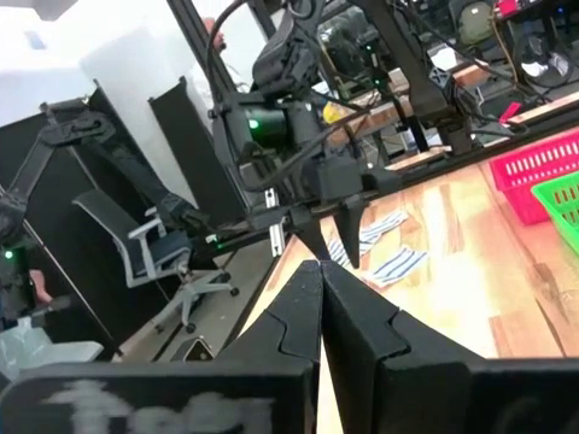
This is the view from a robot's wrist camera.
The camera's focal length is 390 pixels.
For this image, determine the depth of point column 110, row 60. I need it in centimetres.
348.9 cm
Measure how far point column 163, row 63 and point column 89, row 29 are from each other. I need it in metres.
0.692 m
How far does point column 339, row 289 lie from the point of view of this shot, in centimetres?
8.5 cm
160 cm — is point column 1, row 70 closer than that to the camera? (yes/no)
no
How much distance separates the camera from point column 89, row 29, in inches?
134.7 in
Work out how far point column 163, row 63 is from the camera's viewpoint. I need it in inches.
137.3 in
